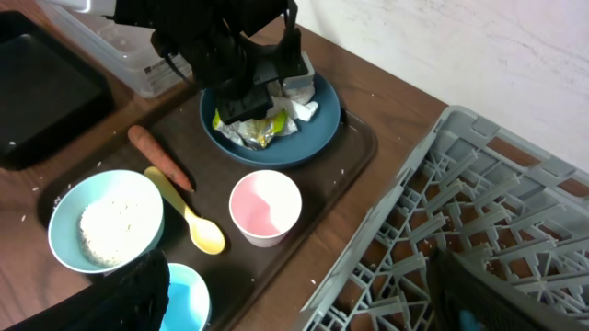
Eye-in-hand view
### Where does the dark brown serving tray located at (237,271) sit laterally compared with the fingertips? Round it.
7 cm left

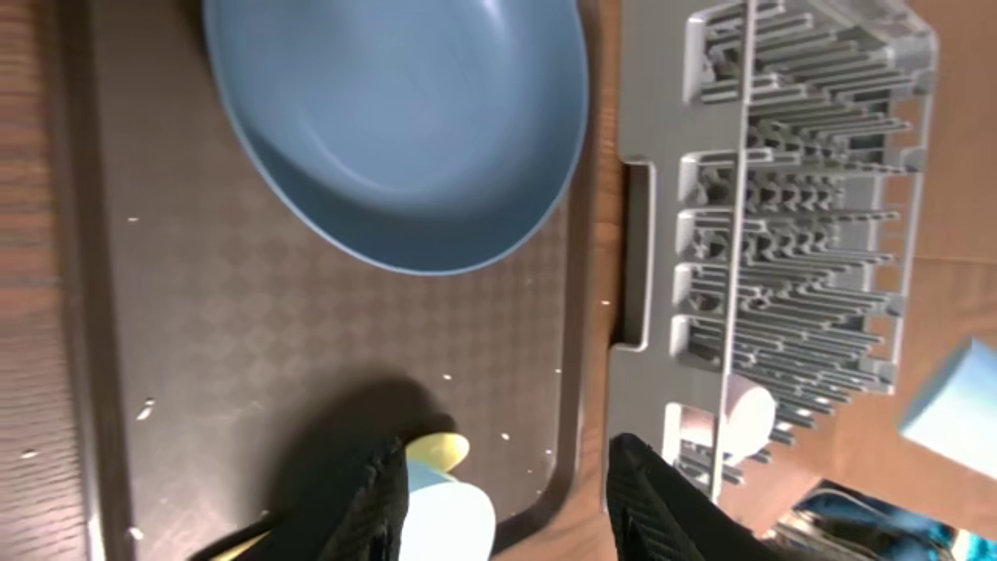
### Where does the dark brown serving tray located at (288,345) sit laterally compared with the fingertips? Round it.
11 cm left

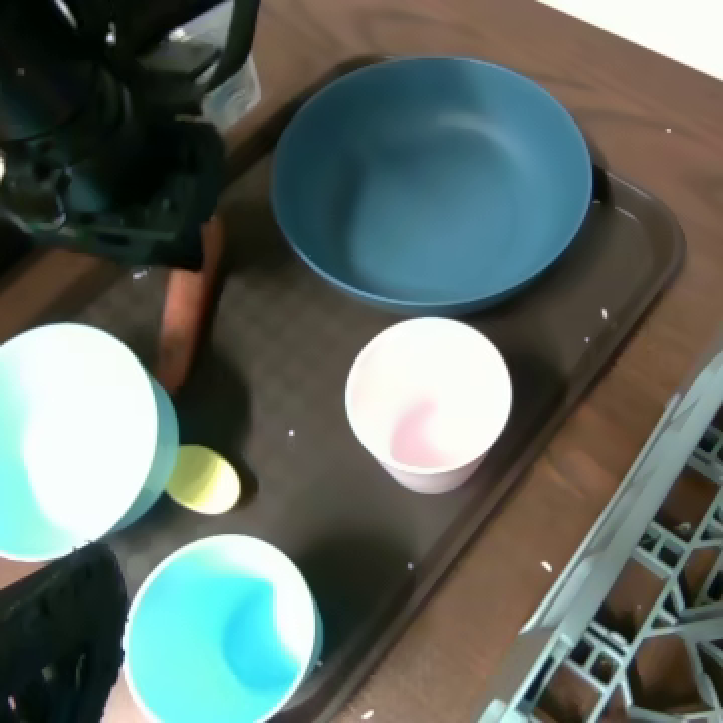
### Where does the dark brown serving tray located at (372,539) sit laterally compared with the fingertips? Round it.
3 cm left

